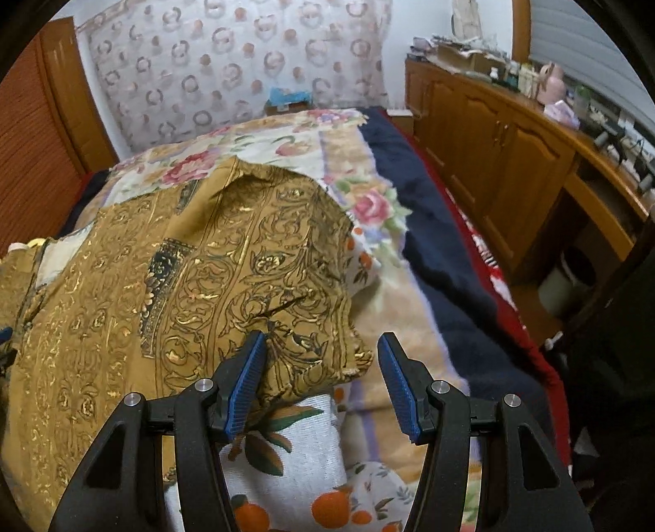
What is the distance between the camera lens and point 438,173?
4.973 ft

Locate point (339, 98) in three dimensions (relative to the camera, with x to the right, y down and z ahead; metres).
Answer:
(0.095, -1.240, 1.610)

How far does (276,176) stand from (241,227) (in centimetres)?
6.2

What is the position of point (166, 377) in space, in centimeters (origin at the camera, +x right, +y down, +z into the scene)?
(-8.6, 5.9, 10.8)

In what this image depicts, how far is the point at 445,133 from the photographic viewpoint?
1285mm

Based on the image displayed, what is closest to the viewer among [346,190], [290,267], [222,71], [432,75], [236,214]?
[290,267]

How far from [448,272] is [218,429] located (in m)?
0.477

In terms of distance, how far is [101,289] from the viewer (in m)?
0.161

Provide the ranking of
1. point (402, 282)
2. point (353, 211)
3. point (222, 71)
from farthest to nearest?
point (222, 71)
point (353, 211)
point (402, 282)

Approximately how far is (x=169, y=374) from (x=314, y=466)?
0.088 metres

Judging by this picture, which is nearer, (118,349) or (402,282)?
(118,349)

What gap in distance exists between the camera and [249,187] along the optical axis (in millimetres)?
196

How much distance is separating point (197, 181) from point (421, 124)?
1834 millimetres

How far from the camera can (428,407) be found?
2.68 inches

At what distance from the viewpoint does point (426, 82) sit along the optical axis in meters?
1.285

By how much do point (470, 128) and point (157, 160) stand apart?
1598mm

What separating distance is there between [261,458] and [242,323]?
0.070 meters

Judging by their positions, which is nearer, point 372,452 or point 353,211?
point 372,452

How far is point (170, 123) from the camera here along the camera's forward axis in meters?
1.517

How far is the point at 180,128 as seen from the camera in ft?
5.183

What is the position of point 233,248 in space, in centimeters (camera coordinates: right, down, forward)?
(-6.4, -1.2, 16.7)

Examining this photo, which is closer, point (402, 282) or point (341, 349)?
point (341, 349)

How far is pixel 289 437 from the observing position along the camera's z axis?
101 mm
